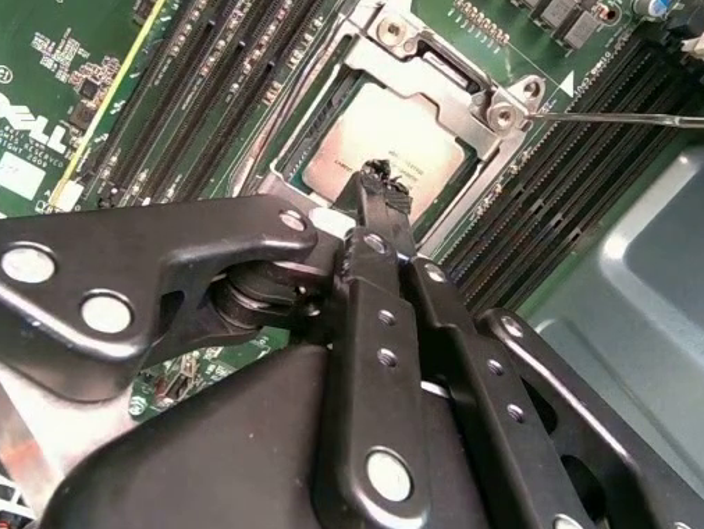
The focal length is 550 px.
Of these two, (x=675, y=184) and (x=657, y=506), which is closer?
(x=657, y=506)

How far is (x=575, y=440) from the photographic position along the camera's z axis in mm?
104

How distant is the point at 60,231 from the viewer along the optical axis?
0.08m

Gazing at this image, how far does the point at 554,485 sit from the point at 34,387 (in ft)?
0.23

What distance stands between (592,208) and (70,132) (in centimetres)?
18.1

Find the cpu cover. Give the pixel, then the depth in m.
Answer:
(436, 54), 0.166 m

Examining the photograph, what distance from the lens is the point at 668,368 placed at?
16.9 centimetres

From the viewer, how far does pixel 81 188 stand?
0.519 ft

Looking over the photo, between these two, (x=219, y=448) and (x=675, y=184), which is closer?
(x=219, y=448)

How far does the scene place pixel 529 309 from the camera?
222mm

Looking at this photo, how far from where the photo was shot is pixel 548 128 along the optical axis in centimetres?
18.8

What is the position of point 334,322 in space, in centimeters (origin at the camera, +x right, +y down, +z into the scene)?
(-0.3, 1.0, 9.8)

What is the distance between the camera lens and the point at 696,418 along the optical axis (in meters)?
0.16

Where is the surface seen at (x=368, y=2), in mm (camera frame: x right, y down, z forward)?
(5, -77, 159)

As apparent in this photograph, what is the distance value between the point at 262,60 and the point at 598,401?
127 mm

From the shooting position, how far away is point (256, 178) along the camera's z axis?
17.8 centimetres

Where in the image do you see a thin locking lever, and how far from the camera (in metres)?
(667,120), 0.187 metres

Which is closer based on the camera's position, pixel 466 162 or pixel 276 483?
pixel 276 483

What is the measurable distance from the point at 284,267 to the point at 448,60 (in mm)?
97
